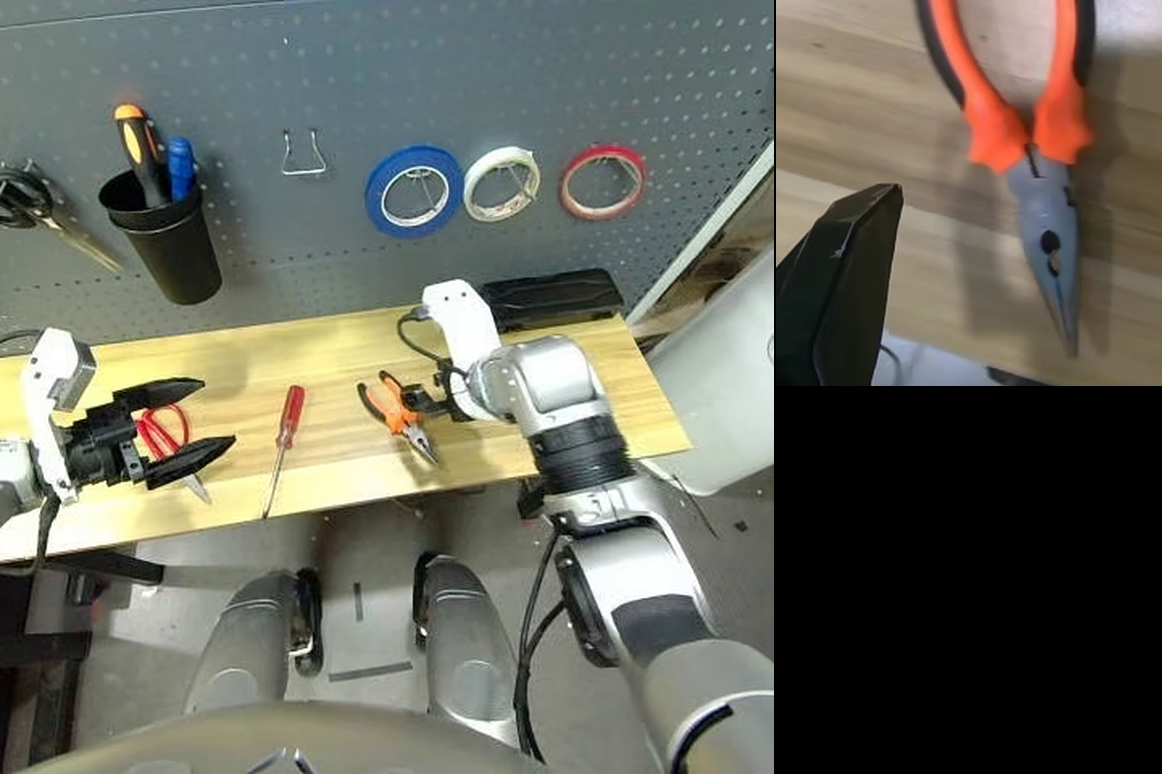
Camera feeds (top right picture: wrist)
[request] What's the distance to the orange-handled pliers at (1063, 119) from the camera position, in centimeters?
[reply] ~19.5 cm.
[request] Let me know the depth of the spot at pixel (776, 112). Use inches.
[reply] ~9.3 in.
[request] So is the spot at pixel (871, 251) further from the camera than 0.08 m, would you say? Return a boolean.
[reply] True
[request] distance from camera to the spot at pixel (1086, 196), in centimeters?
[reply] ~21.7 cm.
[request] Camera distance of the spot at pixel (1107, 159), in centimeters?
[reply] ~21.3 cm.
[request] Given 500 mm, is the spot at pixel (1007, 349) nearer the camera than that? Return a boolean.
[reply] True
